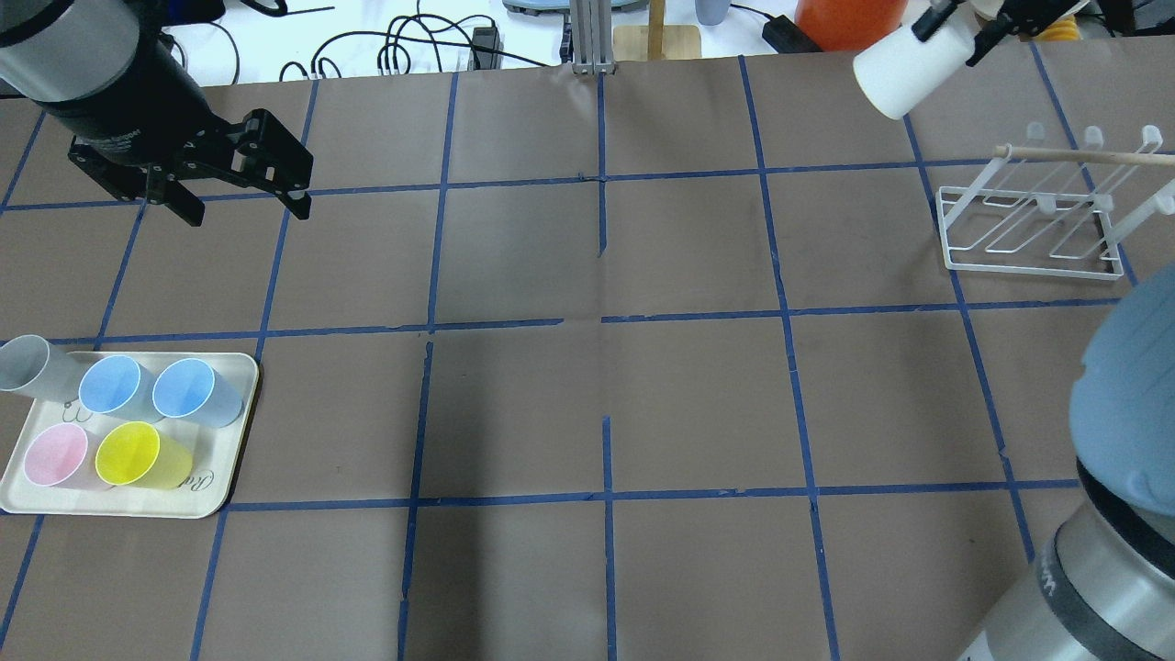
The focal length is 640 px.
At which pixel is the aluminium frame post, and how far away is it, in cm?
(591, 19), 96.8 cm
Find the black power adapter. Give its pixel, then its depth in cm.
(485, 53), 117.9 cm
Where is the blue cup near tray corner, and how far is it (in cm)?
(188, 388), 83.1 cm
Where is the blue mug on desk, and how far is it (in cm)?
(710, 13), 119.1 cm
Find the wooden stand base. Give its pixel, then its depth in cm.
(654, 40), 113.2 cm
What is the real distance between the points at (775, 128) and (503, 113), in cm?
43.4
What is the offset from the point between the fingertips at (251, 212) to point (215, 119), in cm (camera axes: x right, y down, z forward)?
2.8, -4.4, -9.8
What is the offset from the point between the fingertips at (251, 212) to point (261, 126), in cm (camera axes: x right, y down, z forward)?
5.7, -4.0, -9.7
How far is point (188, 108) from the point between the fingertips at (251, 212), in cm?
13.3
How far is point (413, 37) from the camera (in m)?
1.23
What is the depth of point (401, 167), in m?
1.01
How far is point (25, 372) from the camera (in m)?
0.85
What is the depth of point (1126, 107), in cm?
99.1
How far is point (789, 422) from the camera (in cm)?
80.9
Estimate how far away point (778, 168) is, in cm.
97.3
